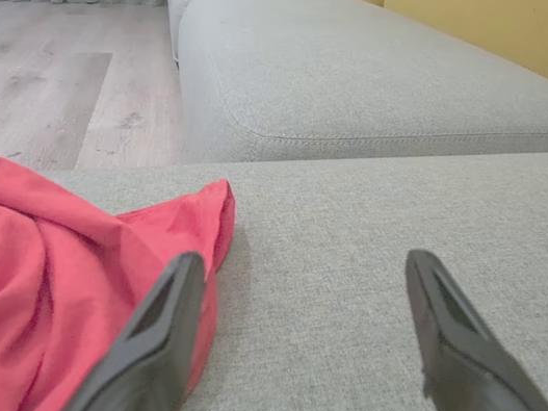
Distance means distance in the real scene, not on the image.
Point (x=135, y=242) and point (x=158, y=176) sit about 18.0 centimeters from each other.
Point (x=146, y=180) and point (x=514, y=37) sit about 85.2 centimeters from each other.
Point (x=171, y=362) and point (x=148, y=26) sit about 287.7 centimeters from each other.
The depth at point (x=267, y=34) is 85.2 centimeters.
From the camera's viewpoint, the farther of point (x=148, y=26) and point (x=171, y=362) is point (x=148, y=26).
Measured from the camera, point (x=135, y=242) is 19.4 centimeters away.
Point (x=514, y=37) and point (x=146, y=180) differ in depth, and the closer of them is point (x=146, y=180).
